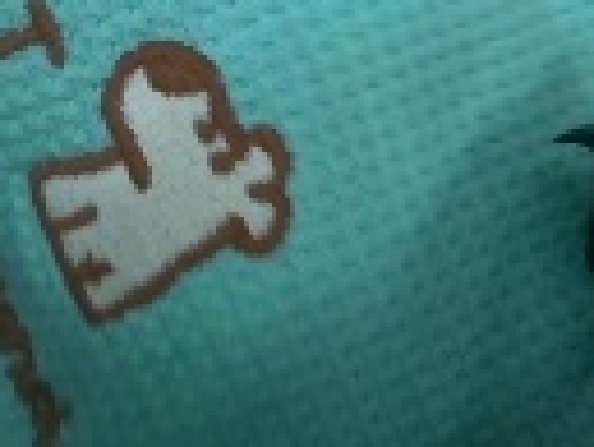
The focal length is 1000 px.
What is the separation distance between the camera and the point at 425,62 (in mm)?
93

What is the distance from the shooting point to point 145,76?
0.286 feet

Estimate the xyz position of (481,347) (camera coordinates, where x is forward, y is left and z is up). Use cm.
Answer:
(9.9, -1.7, -1.1)

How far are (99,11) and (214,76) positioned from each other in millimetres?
12

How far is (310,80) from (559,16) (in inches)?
1.02

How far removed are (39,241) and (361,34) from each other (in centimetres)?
3.5

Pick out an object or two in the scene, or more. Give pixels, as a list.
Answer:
- mint mesh pouch [154, 34]

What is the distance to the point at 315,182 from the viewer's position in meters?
0.09

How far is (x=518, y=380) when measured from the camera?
100 millimetres

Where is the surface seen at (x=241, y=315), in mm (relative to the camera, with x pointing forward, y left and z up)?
(93, 5, -8)

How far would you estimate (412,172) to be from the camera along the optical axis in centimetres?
9.4

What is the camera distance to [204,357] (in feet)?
0.31

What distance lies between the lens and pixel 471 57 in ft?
0.31

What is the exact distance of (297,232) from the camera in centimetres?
9.3
